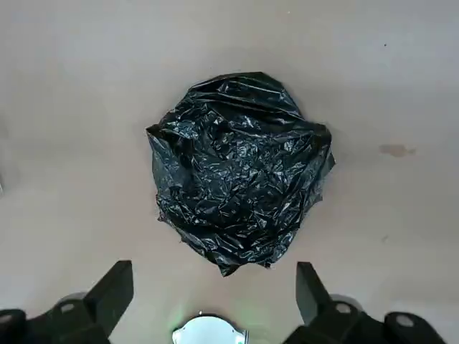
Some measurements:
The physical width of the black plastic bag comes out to 0.323m.
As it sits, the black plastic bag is 0.071m tall.
